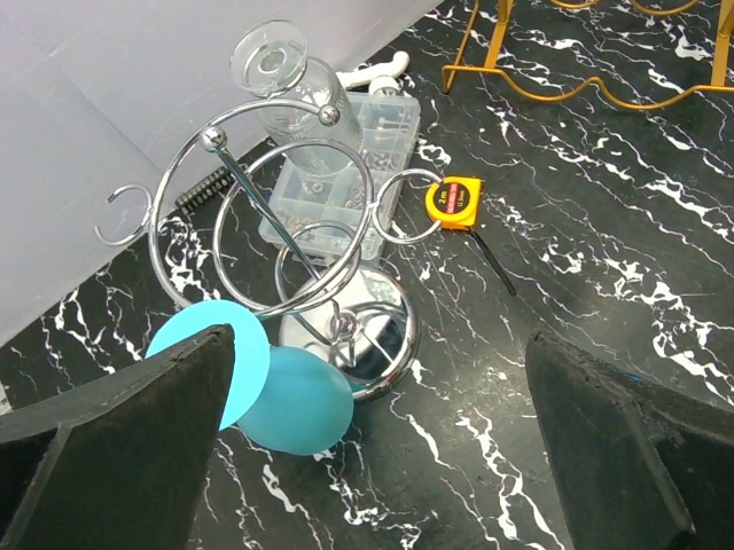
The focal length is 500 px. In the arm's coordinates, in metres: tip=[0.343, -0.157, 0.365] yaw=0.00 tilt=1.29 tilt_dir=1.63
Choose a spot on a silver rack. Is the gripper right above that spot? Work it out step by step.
Silver rack: pixel (384, 315)
Going straight down, the gripper lands at: (448, 445)
Offset right in the picture ≈ -0.058 m
Offset up in the picture ≈ 0.125 m
Picture right, in the arm's axes = (cos(yaw), sin(yaw)) = (cos(0.00), sin(0.00)) = (1.000, 0.000)
Picture up, in the arm's axes = (-sin(yaw), cos(yaw)) = (0.000, 1.000)
Move = offset right * picture right + offset up * picture up = -0.058 * (1.000, 0.000) + 0.125 * (0.000, 1.000) = (-0.058, 0.125) m
New position = tip + move = (0.343, -0.157) + (-0.058, 0.125) = (0.285, -0.032) m
Length of the move = sqrt((-0.058)^2 + 0.125^2) = 0.138 m
Lined up (within 0.02 m)? 0.138 >= 0.02, so no
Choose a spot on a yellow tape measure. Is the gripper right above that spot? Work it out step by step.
Yellow tape measure: pixel (452, 201)
Going straight down, the gripper lands at: (448, 445)
Offset right in the picture ≈ 0.017 m
Offset up in the picture ≈ 0.247 m
Picture right, in the arm's axes = (cos(yaw), sin(yaw)) = (cos(0.00), sin(0.00)) = (1.000, 0.000)
Picture up, in the arm's axes = (-sin(yaw), cos(yaw)) = (0.000, 1.000)
Move = offset right * picture right + offset up * picture up = 0.017 * (1.000, 0.000) + 0.247 * (0.000, 1.000) = (0.017, 0.247) m
New position = tip + move = (0.343, -0.157) + (0.017, 0.247) = (0.360, 0.090) m
Length of the move = sqrt(0.017^2 + 0.247^2) = 0.248 m
Lined up (within 0.02 m)? 0.248 >= 0.02, so no
